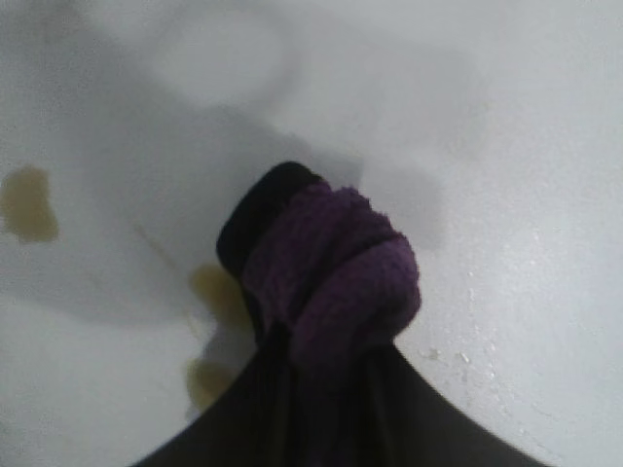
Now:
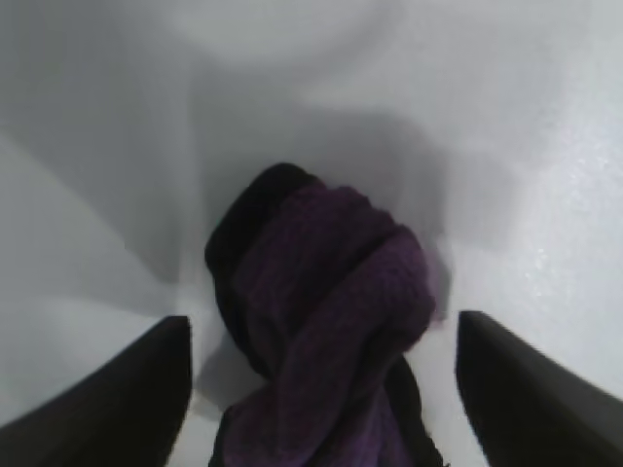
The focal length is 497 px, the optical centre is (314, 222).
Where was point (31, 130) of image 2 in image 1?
[138, 174]
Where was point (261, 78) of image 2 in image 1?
[355, 149]
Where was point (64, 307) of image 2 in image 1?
[126, 347]
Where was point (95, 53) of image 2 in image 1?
[215, 114]
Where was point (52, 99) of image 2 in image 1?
[165, 148]
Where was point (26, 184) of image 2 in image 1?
[120, 222]
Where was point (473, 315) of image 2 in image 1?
on the gripper
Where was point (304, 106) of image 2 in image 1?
[388, 175]
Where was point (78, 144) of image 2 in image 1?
[180, 190]
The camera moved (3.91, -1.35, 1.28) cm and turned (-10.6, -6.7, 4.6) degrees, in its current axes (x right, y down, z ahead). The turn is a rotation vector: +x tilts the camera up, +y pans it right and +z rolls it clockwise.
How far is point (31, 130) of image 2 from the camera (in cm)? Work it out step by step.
Match in image 1: (138, 174)
Lens distortion: small
With the camera's turn undone = (138, 174) rotated by (10.6, 6.7, -4.6) degrees = (190, 94)
Shift in x = 190 − 31 = 159 px
Pixels from centre = 190 − 314 = -124 px
Depth = (focal length × move right − pixels from centre × move ahead) ÷ shift = (497 × 3.91 − (-124) × 1.28) ÷ 159 = (1943.27 − (-158.72)) ÷ 159 = 2101.99 ÷ 159 = 13.2 cm
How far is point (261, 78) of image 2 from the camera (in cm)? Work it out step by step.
Match in image 1: (355, 149)
Lens distortion: small
With the camera's turn undone = (355, 149) rotated by (10.6, 6.7, -4.6) degrees = (408, 43)
Shift in x = 408 − 261 = 147 px
Pixels from centre = 408 − 314 = 94 px
Depth = (focal length × move right − pixels from centre × move ahead) ÷ shift = (497 × 3.91 − 94 × 1.28) ÷ 147 = (1943.27 − 120.32) ÷ 147 = 1822.95 ÷ 147 = 12.4 cm
